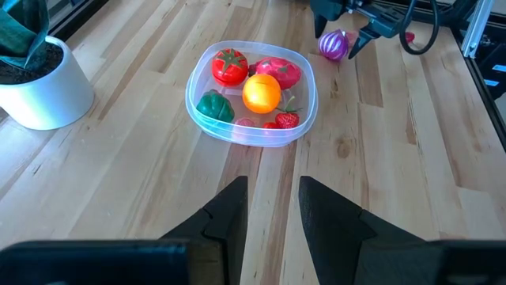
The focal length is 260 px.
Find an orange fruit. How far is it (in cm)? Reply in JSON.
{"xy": [262, 89], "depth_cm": 32.9}
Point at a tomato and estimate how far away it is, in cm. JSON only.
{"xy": [229, 64], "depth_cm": 35.2}
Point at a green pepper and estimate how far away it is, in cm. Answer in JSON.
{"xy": [213, 106], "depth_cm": 31.6}
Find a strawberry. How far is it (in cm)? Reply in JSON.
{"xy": [287, 118], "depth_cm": 32.6}
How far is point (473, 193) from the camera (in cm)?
32.3
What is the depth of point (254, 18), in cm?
50.5
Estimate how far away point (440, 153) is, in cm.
35.5
